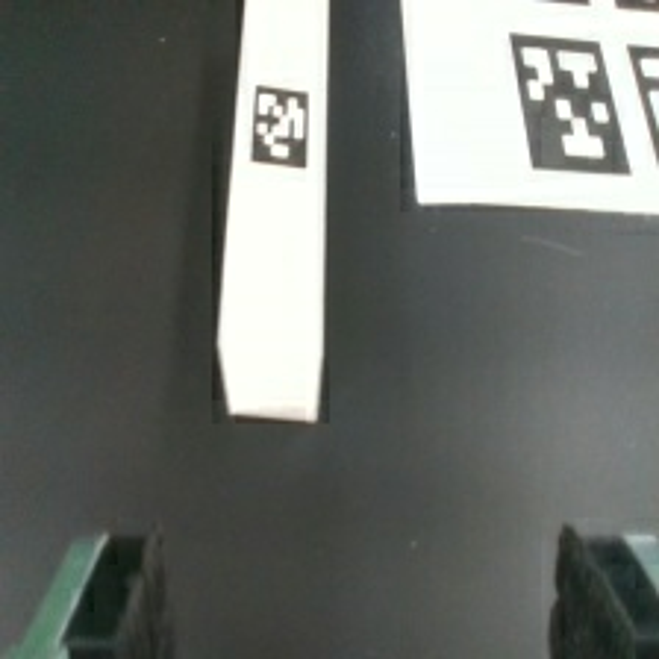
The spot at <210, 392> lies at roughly 16 centimetres from the camera.
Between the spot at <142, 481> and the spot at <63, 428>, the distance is 3 centimetres.
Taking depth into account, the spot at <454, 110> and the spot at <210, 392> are 13 centimetres apart.
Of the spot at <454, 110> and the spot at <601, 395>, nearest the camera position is the spot at <601, 395>.
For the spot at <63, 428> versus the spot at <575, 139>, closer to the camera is the spot at <63, 428>.
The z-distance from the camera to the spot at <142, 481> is 15 centimetres.
